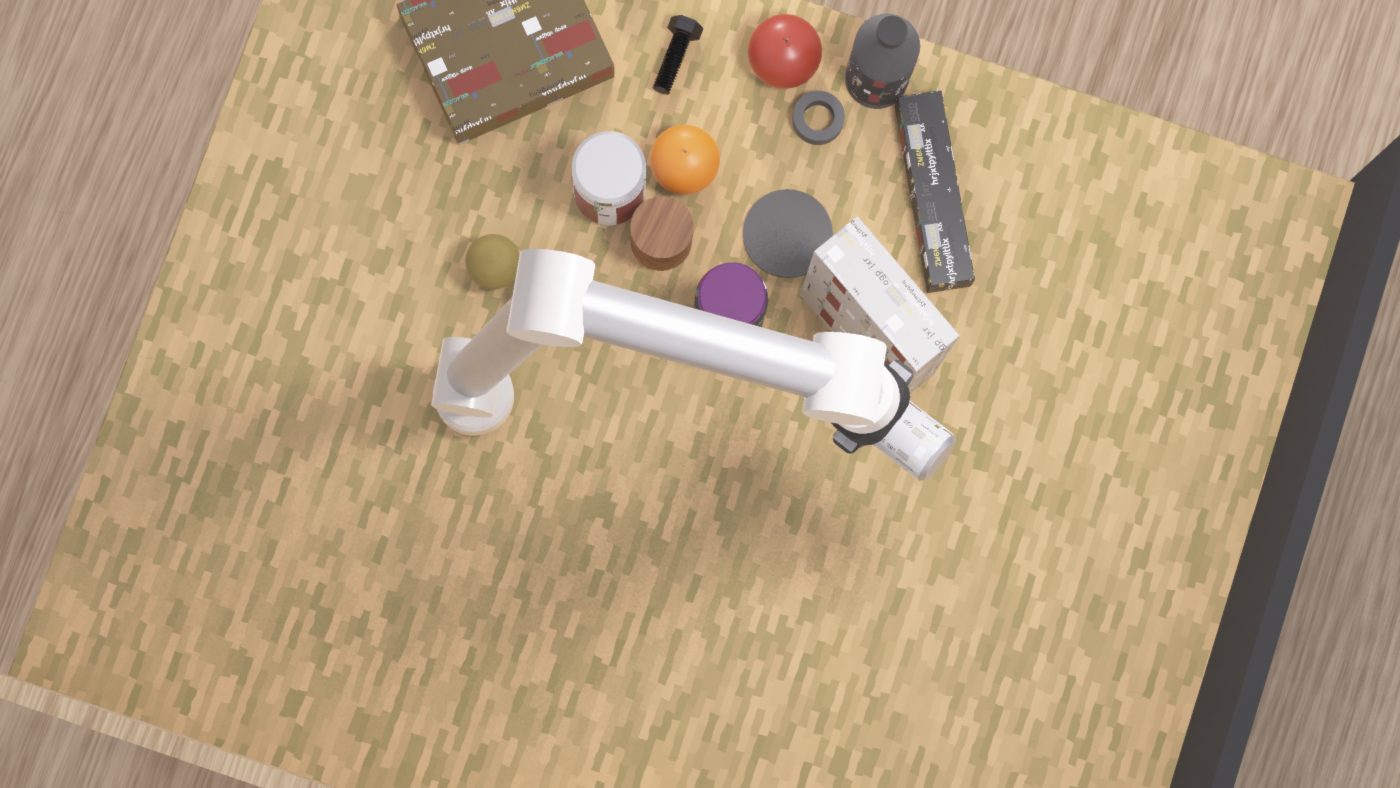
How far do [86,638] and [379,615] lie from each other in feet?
0.96

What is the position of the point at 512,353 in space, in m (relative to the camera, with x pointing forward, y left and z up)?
(2.451, 0.162, 0.035)

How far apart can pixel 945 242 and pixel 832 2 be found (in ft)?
2.81

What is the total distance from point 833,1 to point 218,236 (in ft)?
3.50

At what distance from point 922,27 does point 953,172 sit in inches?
31.57

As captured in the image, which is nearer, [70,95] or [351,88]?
[351,88]

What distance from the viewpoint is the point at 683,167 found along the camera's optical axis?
2.87m

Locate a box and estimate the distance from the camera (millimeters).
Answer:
[934,191], 2903 millimeters

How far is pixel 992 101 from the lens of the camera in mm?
2960

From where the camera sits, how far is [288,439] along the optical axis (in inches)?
113.53

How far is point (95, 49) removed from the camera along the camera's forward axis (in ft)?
11.93

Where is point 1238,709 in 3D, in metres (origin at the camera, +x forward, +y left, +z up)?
(2.654, -0.504, -0.295)

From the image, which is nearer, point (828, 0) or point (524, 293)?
point (524, 293)

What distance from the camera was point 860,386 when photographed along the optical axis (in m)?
2.35

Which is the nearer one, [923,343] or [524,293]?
[524,293]

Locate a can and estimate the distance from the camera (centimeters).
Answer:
[608,177], 282.3 centimeters

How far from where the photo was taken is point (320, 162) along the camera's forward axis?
2930 millimetres

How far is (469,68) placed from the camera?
290.1 cm

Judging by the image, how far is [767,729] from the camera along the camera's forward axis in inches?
112.22
